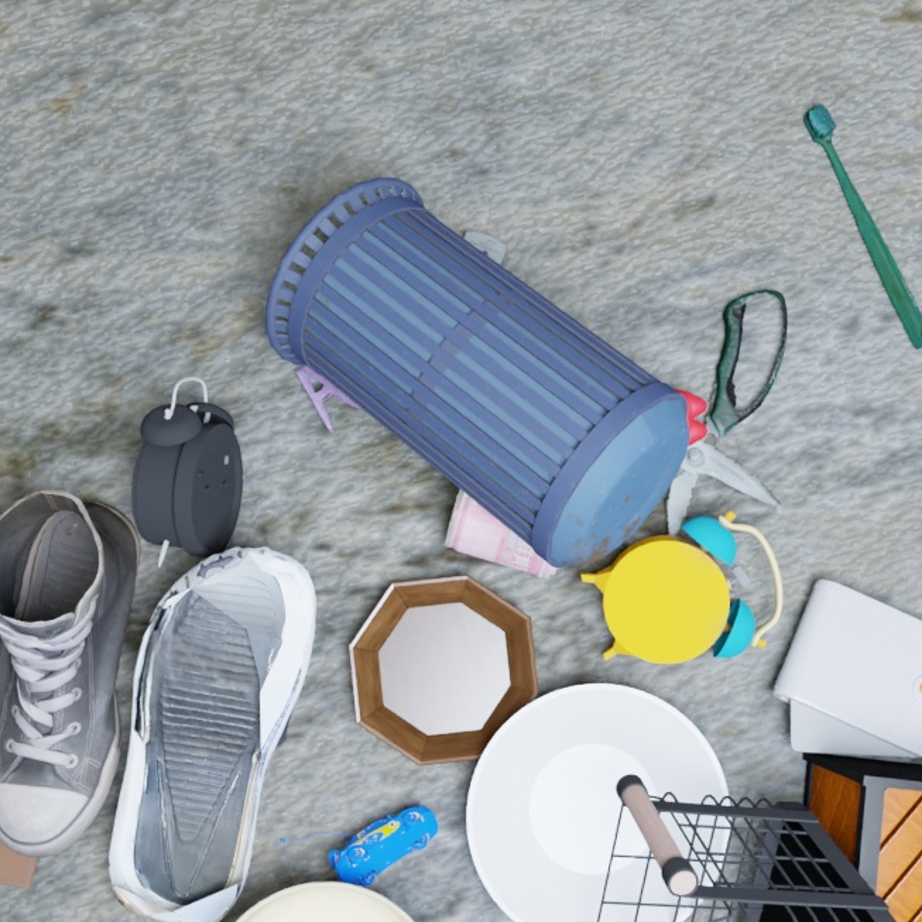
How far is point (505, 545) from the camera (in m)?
0.837
